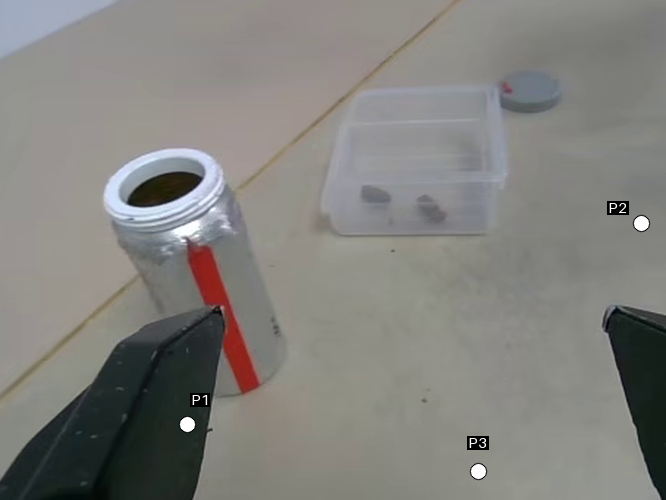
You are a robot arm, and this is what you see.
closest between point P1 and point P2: Point P1.
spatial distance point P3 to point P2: 17.2 centimeters.
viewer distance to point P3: 21.4 centimeters.
